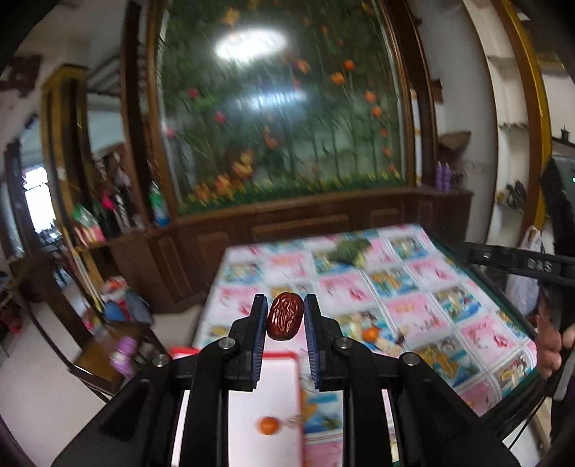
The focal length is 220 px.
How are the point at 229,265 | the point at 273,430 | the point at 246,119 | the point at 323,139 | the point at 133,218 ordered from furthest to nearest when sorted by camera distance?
the point at 133,218 > the point at 323,139 > the point at 246,119 > the point at 229,265 > the point at 273,430

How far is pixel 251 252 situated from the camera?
0.830 metres

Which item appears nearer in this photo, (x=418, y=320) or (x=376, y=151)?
(x=418, y=320)

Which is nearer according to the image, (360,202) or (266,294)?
(266,294)

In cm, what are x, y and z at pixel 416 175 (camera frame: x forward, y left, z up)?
(150.1, -105.8, 54.9)

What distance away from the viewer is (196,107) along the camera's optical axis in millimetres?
1229

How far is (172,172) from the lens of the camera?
140.3 centimetres

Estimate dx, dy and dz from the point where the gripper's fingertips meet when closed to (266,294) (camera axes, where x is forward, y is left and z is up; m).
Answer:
(0.482, 0.051, -0.110)

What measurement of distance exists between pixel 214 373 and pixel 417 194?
1.777 metres

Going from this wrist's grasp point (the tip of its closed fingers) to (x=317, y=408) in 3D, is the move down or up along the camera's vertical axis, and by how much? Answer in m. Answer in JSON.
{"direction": "down", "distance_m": 0.248}

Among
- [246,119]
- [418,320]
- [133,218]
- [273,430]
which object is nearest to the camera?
[273,430]

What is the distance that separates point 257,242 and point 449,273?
4.135 feet

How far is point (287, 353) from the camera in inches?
16.12

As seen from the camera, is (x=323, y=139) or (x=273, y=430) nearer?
(x=273, y=430)

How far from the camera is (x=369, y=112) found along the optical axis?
1.318 m

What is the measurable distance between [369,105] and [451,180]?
861mm

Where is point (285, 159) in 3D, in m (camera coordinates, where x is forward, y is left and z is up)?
(1.444, -0.006, 0.574)

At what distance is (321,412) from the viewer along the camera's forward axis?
29.1cm

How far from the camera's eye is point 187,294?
167.3 cm

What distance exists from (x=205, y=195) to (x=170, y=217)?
309 millimetres

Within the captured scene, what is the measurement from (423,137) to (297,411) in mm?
1937

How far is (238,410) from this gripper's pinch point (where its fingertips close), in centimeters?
31.7

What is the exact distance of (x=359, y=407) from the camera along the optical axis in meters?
0.047

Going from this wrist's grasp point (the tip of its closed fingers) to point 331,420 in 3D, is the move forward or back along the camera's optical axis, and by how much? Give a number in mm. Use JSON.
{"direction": "forward", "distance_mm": 142}

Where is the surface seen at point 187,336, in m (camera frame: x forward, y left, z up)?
(1.410, 0.718, -0.681)

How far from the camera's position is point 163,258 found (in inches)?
58.04

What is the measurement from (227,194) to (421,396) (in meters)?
1.562
